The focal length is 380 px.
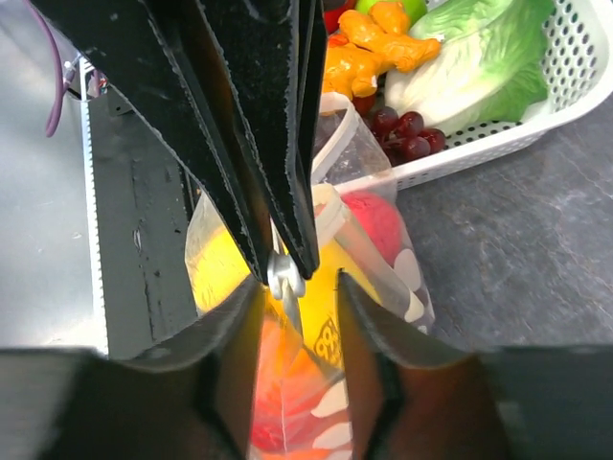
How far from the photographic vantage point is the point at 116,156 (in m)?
0.469

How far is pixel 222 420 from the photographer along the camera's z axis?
66mm

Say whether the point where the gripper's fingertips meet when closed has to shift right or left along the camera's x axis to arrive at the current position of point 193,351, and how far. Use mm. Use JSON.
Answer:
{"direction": "left", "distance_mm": 20}

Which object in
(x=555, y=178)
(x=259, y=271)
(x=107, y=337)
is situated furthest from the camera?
(x=107, y=337)

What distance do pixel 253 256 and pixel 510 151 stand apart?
32.3 centimetres

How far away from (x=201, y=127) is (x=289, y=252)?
0.043m

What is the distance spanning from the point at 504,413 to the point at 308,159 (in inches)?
3.68

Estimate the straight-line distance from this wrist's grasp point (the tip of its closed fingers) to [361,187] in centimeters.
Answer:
12.1

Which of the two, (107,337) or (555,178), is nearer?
(555,178)

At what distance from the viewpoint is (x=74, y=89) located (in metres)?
0.533

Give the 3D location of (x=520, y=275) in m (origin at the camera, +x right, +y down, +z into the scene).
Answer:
(0.187, 0.038, 0.321)

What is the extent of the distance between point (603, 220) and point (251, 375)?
13.82 inches

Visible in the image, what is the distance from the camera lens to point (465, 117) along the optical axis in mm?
312

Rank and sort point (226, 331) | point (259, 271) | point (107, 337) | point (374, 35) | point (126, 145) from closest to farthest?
point (226, 331) → point (259, 271) → point (374, 35) → point (107, 337) → point (126, 145)

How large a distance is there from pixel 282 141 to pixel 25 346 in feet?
1.584

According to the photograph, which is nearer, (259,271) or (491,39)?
(259,271)

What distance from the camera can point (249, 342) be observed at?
102mm

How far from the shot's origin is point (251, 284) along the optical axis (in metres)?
0.129

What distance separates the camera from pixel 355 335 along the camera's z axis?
0.295 ft

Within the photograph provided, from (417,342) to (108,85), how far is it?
0.561m

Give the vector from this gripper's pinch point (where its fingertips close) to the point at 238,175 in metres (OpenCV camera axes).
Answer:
(-0.014, -0.034, -0.060)

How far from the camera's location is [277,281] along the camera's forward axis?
11.1cm

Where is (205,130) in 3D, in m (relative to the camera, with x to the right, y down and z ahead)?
(-0.021, -0.021, 0.079)

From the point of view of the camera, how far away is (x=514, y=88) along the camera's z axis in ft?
1.057

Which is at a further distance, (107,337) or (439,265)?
(107,337)

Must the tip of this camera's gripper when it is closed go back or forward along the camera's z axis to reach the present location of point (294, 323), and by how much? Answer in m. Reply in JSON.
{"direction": "back", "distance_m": 0.031}

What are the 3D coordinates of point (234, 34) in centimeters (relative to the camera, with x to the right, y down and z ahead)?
(-1.2, -3.4, 6.4)
